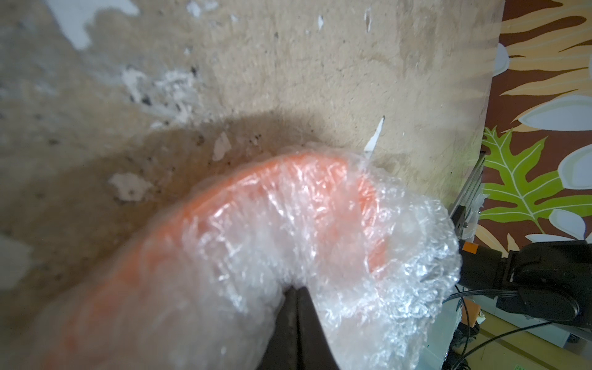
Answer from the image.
### in the cam frame, jaws up or down toward the bubble wrap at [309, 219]
Up

### How much left-right adjustment before the fingers are lined up with the bubble wrap? Use centimeters.
Right 0.6 cm

### How much farther forward along the tool axis is the bubble wrap than the fingertips? Use centimeters.
0.9 cm

